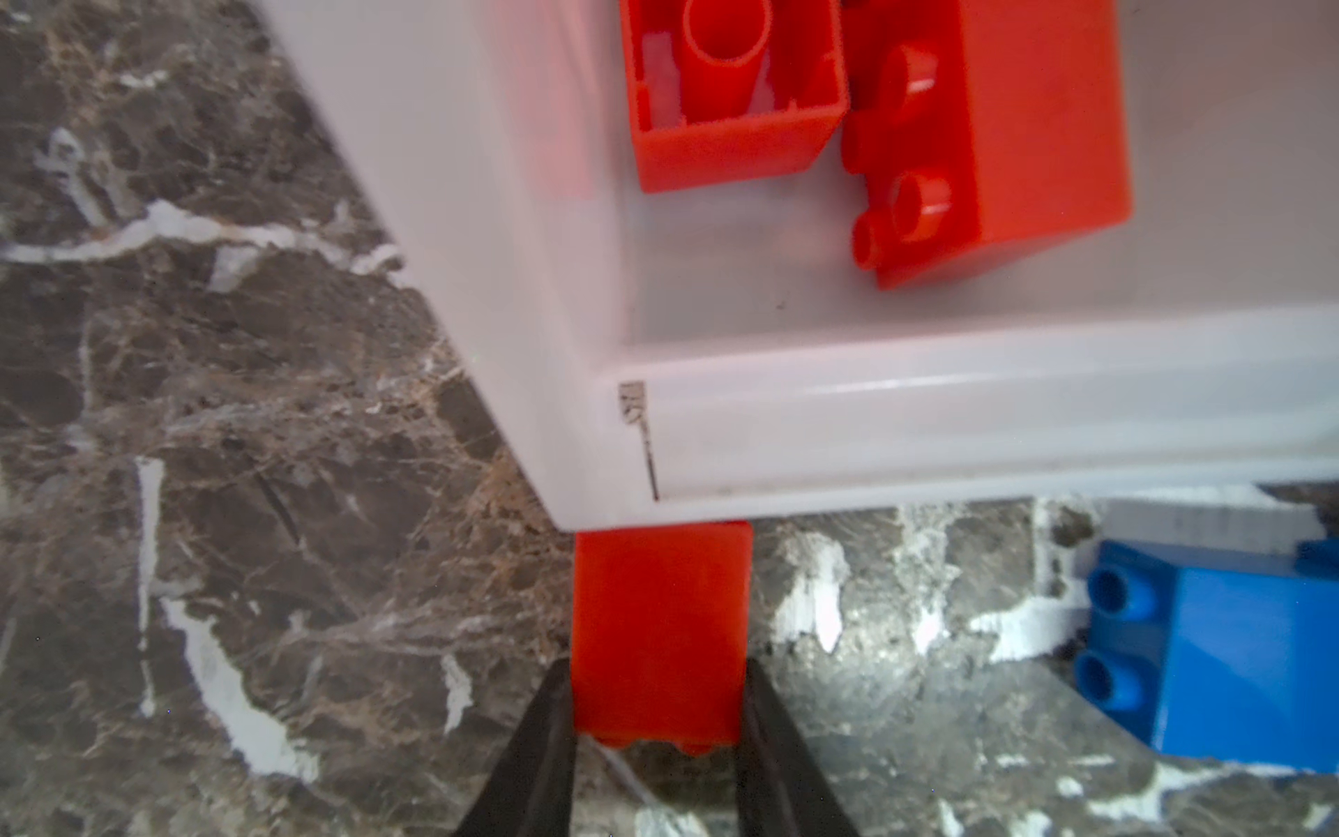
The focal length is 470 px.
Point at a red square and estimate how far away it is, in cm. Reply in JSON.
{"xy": [662, 582], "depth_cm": 8.5}
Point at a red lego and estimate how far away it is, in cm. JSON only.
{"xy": [983, 137], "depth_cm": 6.0}
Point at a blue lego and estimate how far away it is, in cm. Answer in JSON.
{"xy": [1206, 667], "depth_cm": 8.1}
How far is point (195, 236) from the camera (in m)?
0.101
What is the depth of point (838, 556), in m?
0.098
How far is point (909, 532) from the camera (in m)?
0.097
